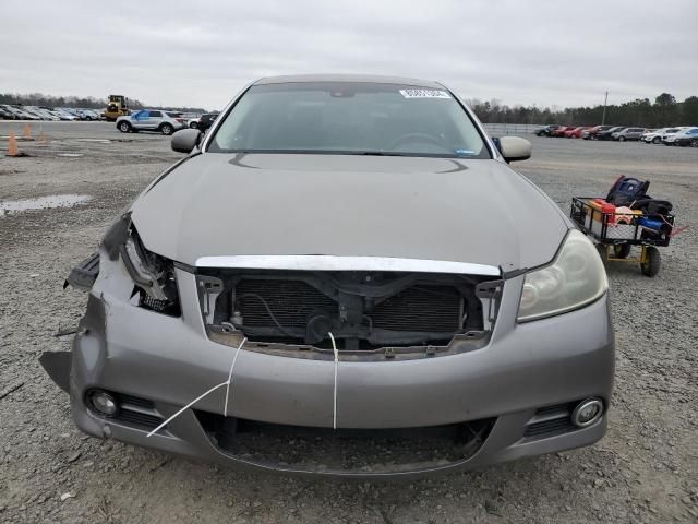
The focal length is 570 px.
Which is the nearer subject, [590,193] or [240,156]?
[240,156]

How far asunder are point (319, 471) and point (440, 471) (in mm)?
366

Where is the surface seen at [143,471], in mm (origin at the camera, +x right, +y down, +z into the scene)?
(-775, 787, 2131)

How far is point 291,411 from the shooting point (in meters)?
1.63

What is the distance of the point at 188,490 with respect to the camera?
6.67ft

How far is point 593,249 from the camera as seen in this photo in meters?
2.09

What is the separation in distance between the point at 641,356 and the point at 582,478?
1.33 meters

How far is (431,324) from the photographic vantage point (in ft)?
6.08

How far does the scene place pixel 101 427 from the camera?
5.98ft

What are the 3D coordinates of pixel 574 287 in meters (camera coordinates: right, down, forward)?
(0.76, 0.09, 1.90)

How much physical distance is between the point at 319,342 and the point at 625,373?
2013 mm

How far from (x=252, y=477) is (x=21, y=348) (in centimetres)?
173

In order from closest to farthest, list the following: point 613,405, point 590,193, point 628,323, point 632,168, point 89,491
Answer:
point 89,491, point 613,405, point 628,323, point 590,193, point 632,168

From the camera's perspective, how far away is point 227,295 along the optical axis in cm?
184

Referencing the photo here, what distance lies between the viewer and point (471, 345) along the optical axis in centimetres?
172

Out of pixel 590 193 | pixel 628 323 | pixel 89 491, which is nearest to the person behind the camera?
pixel 89 491

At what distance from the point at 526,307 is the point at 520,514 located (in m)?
0.75

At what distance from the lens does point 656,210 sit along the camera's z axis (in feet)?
16.2

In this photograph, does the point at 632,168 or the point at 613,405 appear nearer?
the point at 613,405

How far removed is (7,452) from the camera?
86.8 inches

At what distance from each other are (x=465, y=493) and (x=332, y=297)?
0.90 m

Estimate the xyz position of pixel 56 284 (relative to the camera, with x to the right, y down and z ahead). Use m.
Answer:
(-2.15, 0.16, 4.16)

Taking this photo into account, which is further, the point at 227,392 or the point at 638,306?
the point at 638,306
